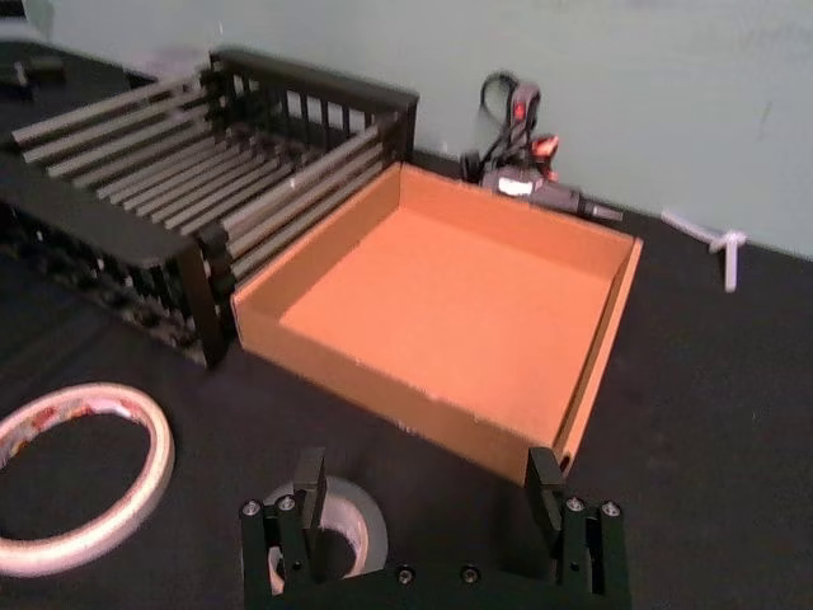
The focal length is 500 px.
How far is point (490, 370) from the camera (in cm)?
30.8
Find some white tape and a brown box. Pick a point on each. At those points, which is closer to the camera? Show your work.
White tape: at (57, 553), depth ≈ 20.8 cm
Brown box: at (452, 305), depth ≈ 35.0 cm
Comparison: 20.8 < 35.0
Closer: white tape
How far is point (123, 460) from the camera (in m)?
0.251
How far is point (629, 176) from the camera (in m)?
0.448
